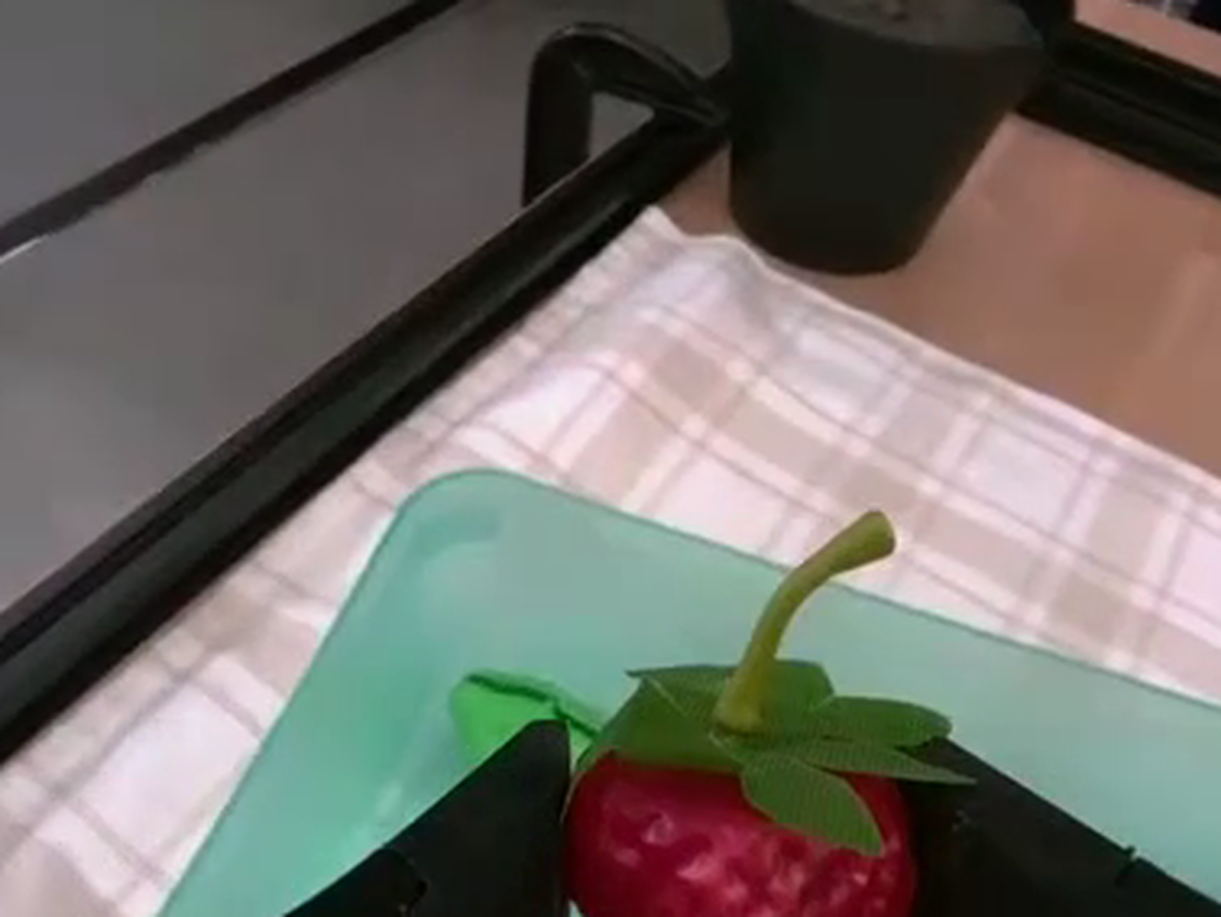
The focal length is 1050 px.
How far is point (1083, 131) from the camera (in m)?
0.49
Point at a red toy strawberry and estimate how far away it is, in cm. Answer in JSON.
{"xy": [740, 873], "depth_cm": 8.3}
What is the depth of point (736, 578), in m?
0.23
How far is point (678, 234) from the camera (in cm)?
39.9
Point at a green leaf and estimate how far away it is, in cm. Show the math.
Pixel: (798, 792)
Edge pixels: (741, 772), (879, 829)
Apparent span = √((879 − 741)² + (829 − 772)²) = 149 px
Real span ≈ 1.2 cm
Depth = focal length × real span ÷ apparent span = 1050 × 1.2 ÷ 149 = 8.5 cm
